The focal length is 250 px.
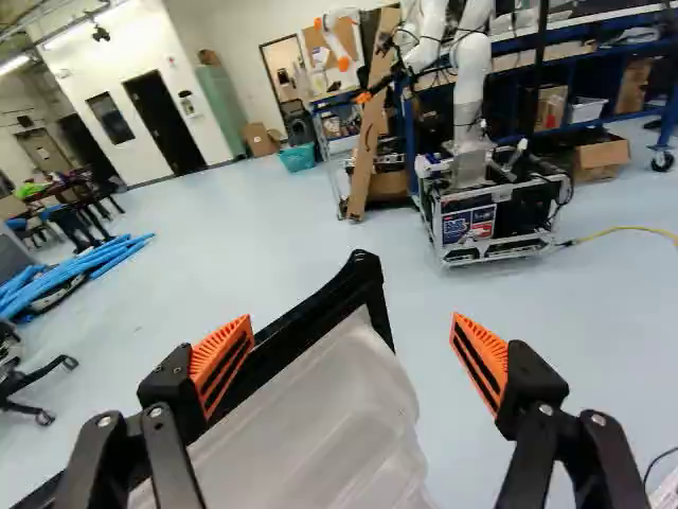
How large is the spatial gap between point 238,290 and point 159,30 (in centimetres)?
621.4

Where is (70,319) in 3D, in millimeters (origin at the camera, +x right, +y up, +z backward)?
(-2098, -405, -1831)

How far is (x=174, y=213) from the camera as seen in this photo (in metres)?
3.541

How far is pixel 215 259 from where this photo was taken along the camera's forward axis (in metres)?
2.098

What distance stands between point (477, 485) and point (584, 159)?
2144 mm

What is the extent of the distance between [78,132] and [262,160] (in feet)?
15.206

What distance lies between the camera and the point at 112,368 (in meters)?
1.303

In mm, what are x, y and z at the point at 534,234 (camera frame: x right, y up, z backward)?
(911, 153, -1235)

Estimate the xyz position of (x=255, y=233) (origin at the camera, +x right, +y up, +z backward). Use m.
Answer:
(-0.877, 0.299, -2.354)

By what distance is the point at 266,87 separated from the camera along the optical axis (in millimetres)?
5897

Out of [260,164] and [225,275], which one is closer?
[225,275]

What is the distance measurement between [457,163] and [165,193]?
5.513 meters

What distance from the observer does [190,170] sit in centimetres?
606.2

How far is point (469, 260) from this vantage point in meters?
1.335

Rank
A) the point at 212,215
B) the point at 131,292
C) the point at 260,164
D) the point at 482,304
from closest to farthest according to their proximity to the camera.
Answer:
the point at 482,304 → the point at 131,292 → the point at 212,215 → the point at 260,164

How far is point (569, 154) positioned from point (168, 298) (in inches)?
115.21

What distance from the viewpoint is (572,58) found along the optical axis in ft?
4.732

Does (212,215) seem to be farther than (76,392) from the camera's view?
Yes

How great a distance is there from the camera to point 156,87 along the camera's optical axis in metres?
5.096

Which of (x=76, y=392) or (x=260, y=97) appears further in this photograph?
(x=260, y=97)

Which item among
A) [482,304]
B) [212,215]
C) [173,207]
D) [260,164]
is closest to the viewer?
[482,304]

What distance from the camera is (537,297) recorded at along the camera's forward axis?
113.3cm

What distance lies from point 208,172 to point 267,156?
1.424 metres
